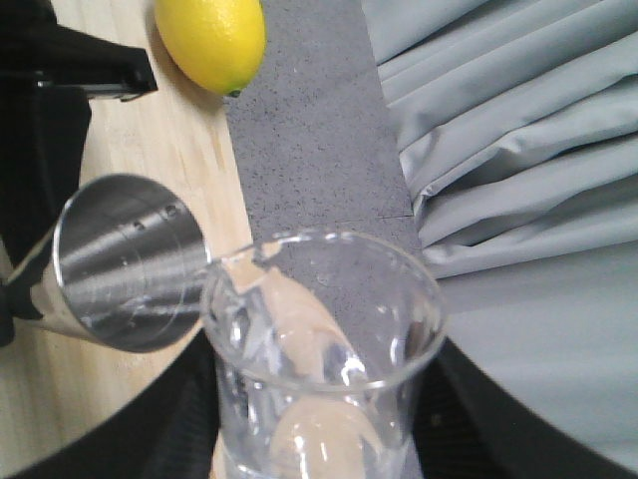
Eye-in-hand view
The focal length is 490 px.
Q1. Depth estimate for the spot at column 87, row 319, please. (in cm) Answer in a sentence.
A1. The spot at column 87, row 319 appears at a camera distance of 13 cm.

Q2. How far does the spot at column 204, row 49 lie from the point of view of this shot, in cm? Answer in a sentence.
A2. Seen from the camera, the spot at column 204, row 49 lies at a depth of 29 cm.

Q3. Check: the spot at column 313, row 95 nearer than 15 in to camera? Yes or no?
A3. no

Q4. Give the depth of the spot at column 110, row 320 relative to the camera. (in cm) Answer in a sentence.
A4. The camera sees the spot at column 110, row 320 at a depth of 13 cm.

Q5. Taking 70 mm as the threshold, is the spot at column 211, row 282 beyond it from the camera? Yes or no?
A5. yes

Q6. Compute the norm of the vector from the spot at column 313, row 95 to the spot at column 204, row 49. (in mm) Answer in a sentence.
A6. A straight line from the spot at column 313, row 95 to the spot at column 204, row 49 would be 214 mm long.

